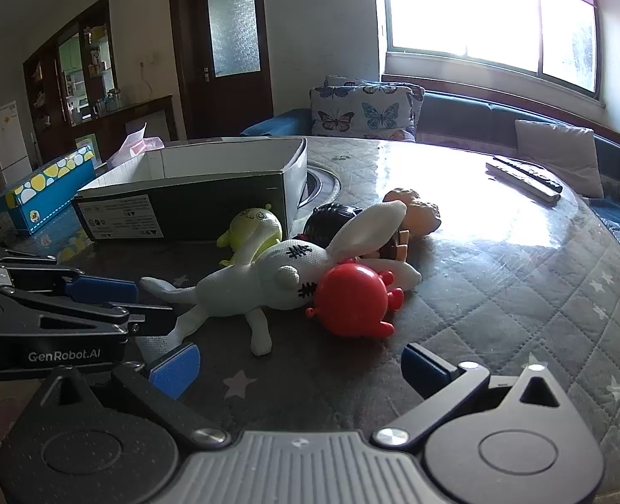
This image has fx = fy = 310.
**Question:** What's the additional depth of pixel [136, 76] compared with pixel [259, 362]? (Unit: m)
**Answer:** 2.05 meters

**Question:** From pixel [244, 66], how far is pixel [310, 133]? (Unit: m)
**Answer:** 1.18 meters

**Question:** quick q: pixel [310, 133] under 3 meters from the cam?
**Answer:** yes

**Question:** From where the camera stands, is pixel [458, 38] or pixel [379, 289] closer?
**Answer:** pixel [379, 289]

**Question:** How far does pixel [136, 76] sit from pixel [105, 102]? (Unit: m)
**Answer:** 0.38 meters

